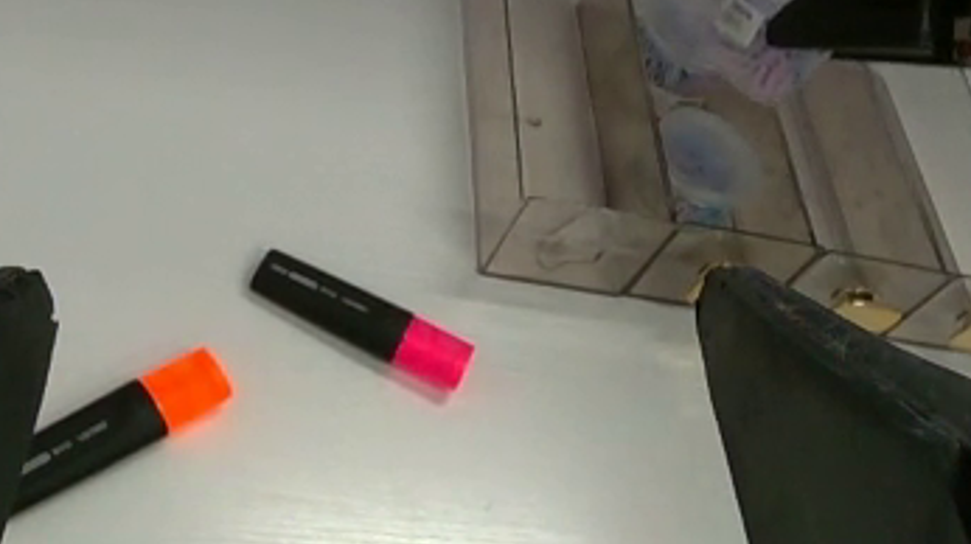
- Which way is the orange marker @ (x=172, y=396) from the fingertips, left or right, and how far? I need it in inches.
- That's 3.6 in to the left.
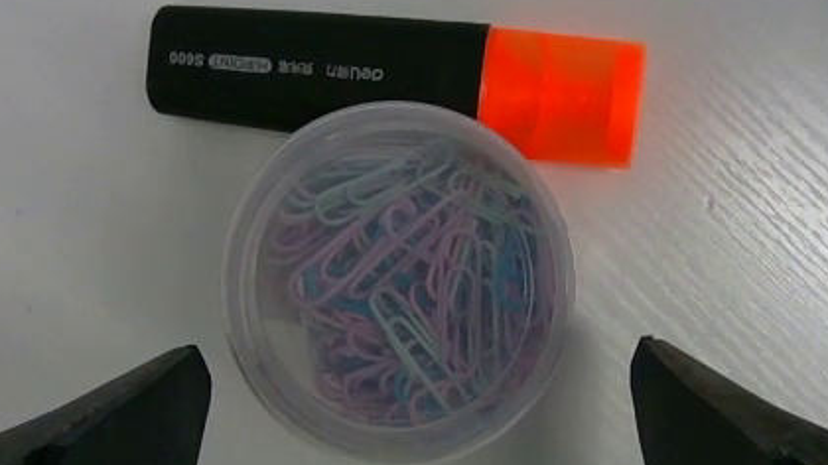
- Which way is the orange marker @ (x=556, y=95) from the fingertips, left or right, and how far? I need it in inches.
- That's 1.1 in to the right.
